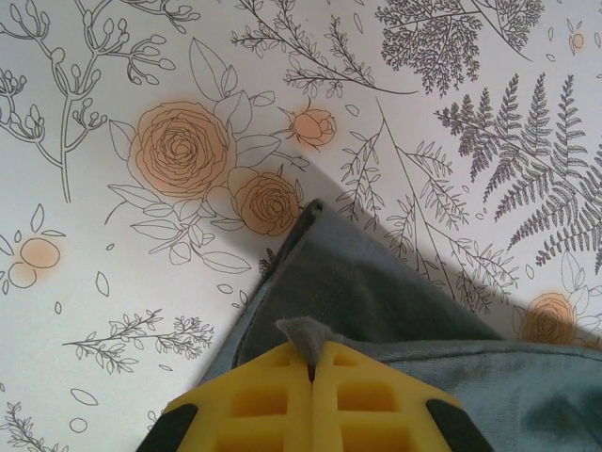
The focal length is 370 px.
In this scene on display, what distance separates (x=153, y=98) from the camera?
0.14 m

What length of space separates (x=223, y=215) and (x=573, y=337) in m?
0.21

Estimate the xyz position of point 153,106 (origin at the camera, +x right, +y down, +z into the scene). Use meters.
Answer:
(-0.059, -0.047, 0.143)

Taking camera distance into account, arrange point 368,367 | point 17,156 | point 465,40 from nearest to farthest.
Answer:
1. point 368,367
2. point 17,156
3. point 465,40

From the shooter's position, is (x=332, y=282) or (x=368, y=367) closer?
(x=368, y=367)

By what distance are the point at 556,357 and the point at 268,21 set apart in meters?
0.22

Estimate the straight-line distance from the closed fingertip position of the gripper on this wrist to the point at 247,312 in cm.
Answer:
6.9

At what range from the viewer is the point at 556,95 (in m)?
0.20

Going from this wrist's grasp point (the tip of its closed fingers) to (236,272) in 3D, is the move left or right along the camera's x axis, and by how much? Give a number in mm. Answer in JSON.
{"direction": "left", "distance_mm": 31}

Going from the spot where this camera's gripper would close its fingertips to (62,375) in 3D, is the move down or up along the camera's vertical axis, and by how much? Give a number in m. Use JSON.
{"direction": "down", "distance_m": 0.023}

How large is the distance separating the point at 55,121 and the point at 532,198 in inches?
8.94

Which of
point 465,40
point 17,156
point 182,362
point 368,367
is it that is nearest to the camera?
point 368,367

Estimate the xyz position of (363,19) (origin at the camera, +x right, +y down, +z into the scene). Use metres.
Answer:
(0.027, -0.094, 0.165)

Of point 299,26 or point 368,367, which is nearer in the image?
point 368,367

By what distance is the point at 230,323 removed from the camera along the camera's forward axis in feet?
0.52

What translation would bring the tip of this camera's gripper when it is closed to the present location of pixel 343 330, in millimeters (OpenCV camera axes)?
(17, 14, 76)

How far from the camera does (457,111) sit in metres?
0.18

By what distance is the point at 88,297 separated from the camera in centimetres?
14.1

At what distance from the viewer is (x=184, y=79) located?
0.15 m

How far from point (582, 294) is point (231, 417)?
0.23 meters

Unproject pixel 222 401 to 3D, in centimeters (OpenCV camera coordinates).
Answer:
(-1.5, 3.1, 6.5)

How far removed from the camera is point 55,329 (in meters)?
0.14

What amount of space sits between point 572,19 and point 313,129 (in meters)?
0.16

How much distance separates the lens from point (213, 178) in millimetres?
151

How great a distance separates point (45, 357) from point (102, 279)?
1.40 inches

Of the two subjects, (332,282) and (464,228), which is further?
(464,228)

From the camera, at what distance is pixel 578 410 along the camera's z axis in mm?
208
